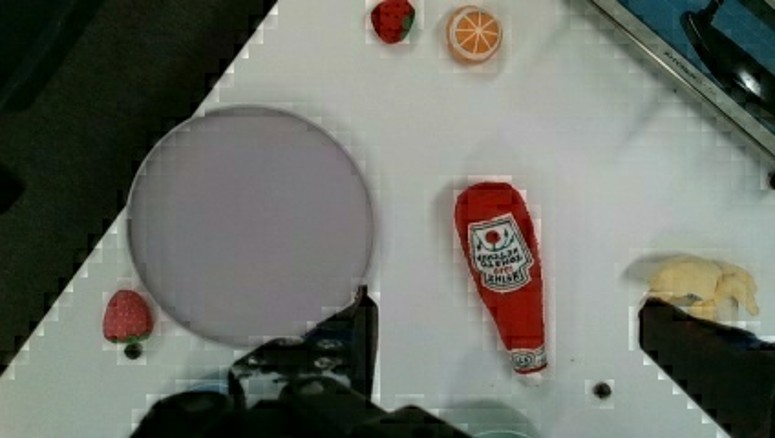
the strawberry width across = 0.043 meters
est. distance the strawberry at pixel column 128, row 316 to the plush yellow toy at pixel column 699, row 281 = 0.513 meters
